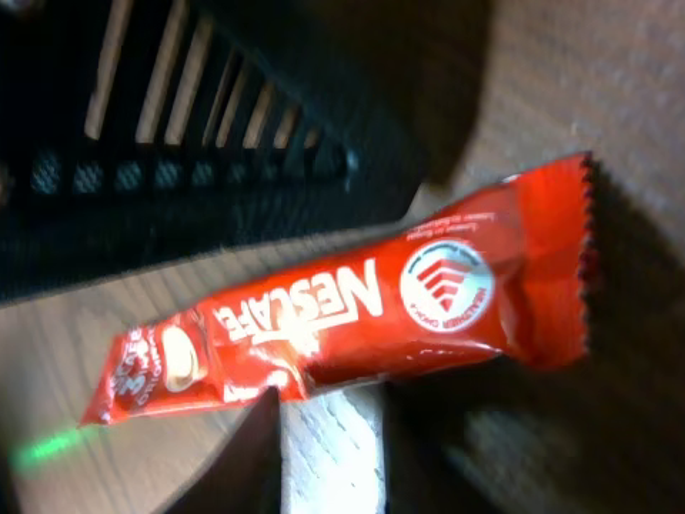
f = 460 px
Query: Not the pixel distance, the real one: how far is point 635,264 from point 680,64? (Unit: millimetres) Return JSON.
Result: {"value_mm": 28}
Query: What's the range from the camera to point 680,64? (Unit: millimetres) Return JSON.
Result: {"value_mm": 65}
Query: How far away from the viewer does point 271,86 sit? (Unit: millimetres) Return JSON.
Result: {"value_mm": 62}
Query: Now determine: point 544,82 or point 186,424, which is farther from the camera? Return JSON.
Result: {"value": "point 186,424"}
